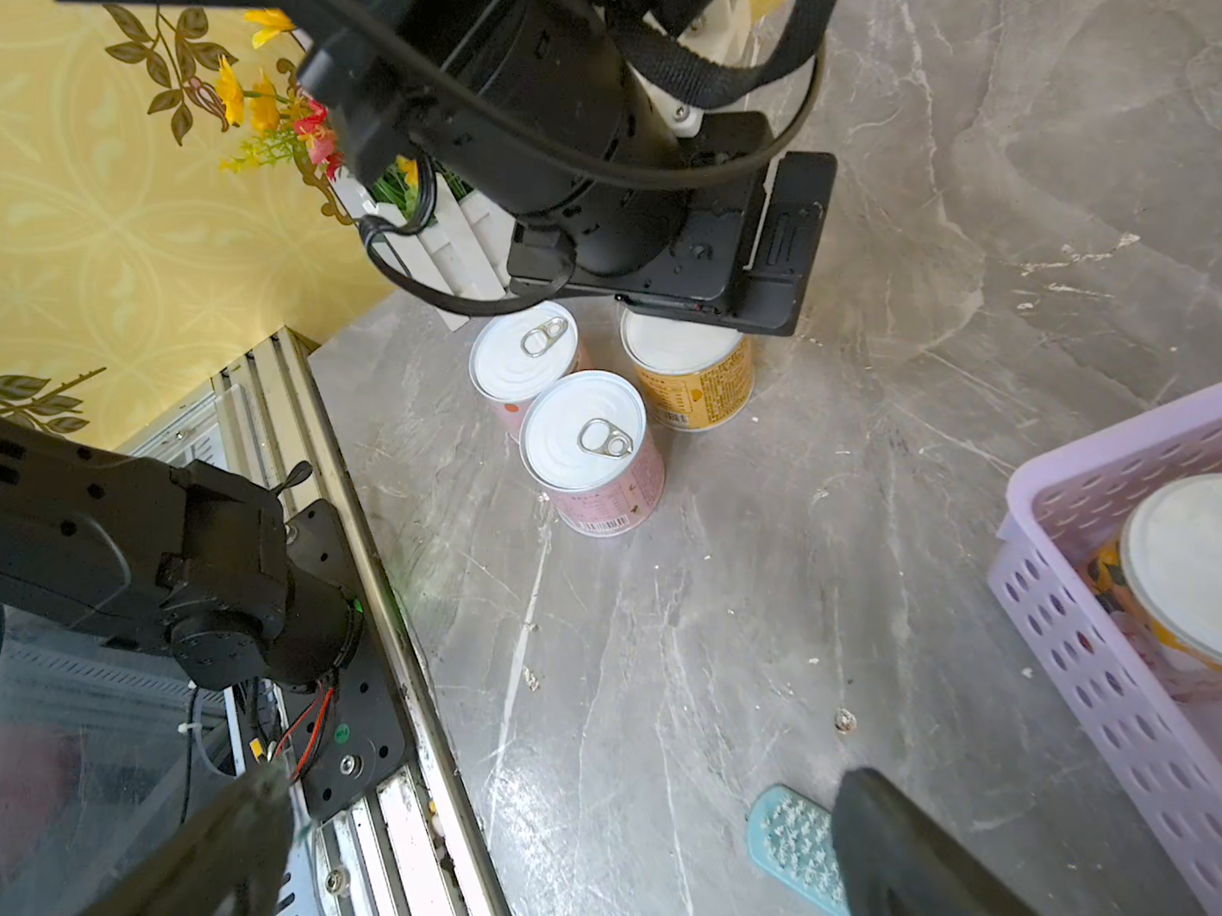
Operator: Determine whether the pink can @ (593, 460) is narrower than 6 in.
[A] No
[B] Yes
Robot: B
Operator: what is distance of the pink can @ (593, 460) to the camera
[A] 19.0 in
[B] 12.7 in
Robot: B
